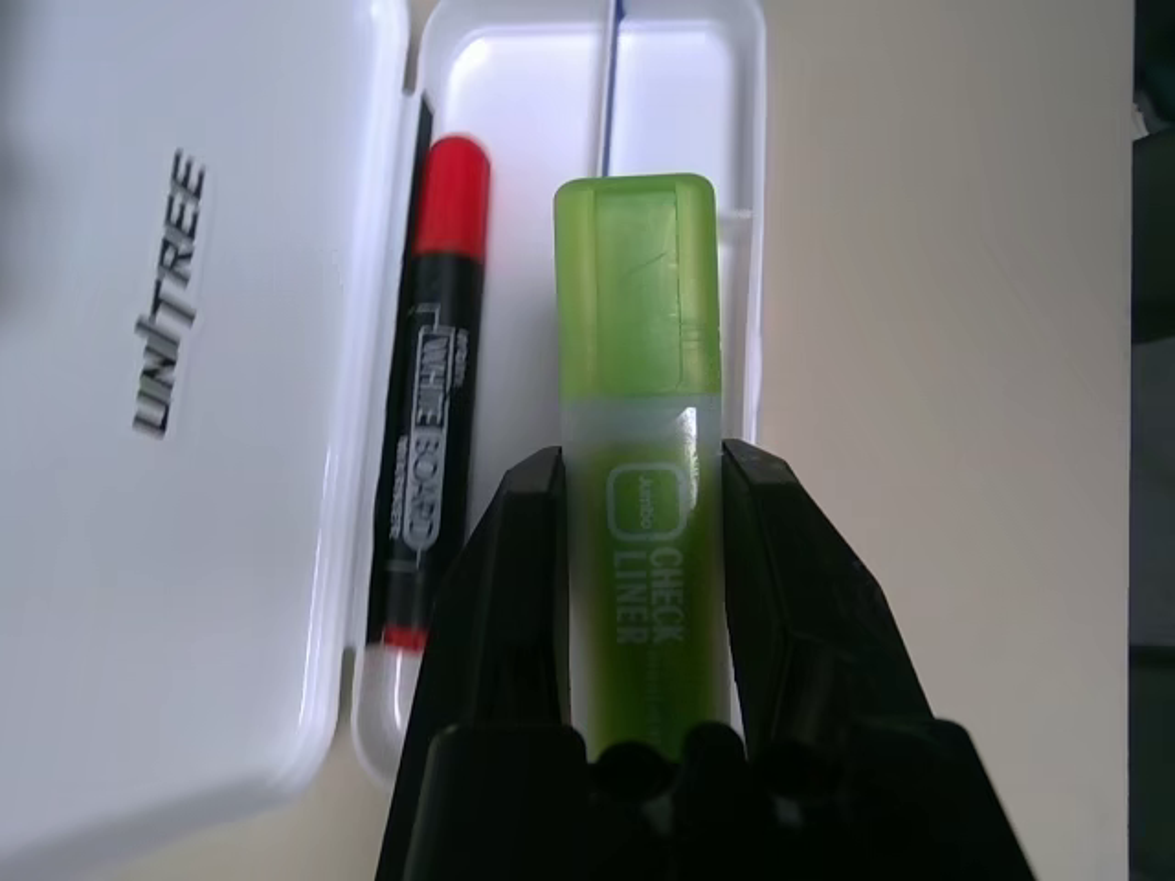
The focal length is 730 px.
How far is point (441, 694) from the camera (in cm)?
7.3
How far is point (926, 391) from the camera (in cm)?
17.2
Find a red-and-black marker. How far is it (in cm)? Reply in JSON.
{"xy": [423, 494], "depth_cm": 16.3}
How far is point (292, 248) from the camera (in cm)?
15.8
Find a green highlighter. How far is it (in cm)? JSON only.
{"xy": [634, 237], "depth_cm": 10.9}
